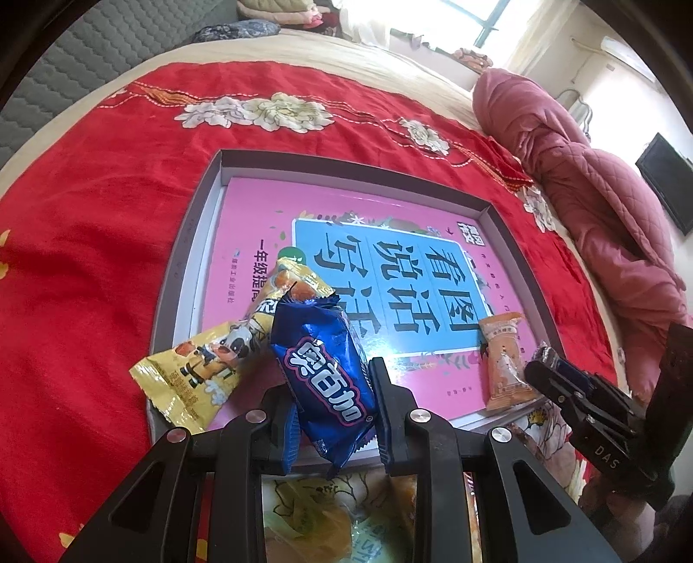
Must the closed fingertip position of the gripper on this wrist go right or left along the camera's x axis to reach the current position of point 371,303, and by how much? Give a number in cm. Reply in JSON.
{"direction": "right", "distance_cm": 2.1}

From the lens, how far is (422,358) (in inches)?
6.71

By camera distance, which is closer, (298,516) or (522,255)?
(298,516)

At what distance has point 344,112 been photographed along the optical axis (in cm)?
32.6

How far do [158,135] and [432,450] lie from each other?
352 mm

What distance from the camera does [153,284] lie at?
5.41 inches

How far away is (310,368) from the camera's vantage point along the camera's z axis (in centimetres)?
8.8

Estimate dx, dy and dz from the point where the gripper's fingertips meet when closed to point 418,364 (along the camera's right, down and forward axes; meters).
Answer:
(0.051, 0.010, 0.037)

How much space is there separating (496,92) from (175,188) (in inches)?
31.85

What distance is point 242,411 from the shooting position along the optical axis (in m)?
0.120

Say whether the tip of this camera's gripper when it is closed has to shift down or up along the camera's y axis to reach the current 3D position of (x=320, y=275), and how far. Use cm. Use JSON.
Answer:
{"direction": "up", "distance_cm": 4.9}

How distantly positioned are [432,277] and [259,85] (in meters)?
0.399

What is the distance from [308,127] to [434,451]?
33.9 centimetres

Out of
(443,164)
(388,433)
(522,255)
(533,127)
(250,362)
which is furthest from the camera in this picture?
(533,127)

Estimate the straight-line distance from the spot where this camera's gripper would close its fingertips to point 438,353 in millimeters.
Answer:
83

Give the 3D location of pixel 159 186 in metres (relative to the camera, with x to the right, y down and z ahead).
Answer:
(-0.148, -0.090, 0.167)

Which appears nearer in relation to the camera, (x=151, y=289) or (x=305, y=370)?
(x=305, y=370)

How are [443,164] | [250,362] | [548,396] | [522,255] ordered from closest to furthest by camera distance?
1. [250,362]
2. [548,396]
3. [522,255]
4. [443,164]

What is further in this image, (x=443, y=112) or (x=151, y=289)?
(x=443, y=112)

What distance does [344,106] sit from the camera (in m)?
0.338

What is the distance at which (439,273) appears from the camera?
22.0 centimetres

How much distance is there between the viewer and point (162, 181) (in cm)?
17.1

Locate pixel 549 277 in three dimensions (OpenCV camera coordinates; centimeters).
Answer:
(29.6, -2.7, 29.4)

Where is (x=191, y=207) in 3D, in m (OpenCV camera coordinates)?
(-0.096, -0.057, 0.145)

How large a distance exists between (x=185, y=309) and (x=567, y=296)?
17.60 inches

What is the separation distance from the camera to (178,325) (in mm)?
124

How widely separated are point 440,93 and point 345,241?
942 millimetres
